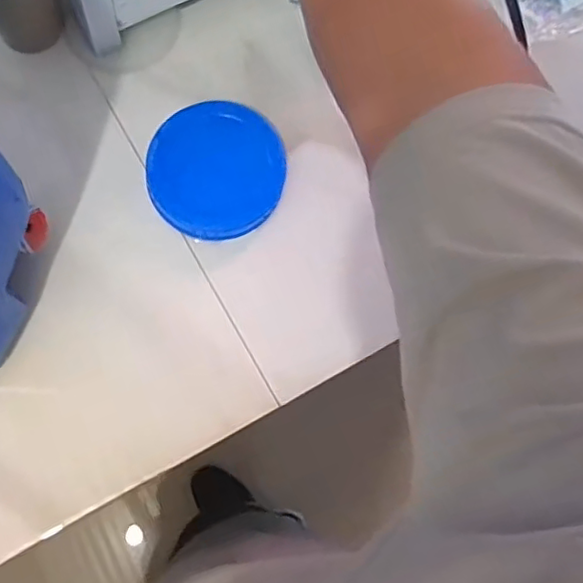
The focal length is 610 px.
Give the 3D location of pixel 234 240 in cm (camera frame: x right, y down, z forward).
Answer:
(-5.2, -4.4, 51.5)

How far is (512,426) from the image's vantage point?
21.9 cm

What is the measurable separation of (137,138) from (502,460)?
409 mm

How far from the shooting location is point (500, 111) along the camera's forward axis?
275mm

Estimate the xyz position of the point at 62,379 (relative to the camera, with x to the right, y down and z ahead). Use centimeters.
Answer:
(-19.2, 7.3, 48.9)

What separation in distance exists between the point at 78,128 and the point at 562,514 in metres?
0.461

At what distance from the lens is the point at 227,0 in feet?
1.809

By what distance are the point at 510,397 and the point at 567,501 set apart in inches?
1.31

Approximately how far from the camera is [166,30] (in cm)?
54.1

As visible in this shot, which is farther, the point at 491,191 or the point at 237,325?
the point at 237,325

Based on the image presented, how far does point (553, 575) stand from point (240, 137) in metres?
0.383

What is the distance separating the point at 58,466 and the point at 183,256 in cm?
19.6

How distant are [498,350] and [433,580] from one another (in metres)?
0.078

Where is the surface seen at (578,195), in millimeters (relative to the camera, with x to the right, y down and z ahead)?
(105, -39, 257)

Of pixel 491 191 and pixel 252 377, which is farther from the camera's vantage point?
pixel 252 377

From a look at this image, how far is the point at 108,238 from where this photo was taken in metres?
0.504

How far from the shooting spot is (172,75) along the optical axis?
1.774ft

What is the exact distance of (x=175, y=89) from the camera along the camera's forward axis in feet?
1.774

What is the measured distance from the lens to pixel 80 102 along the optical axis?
518 millimetres

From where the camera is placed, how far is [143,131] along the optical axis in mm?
524
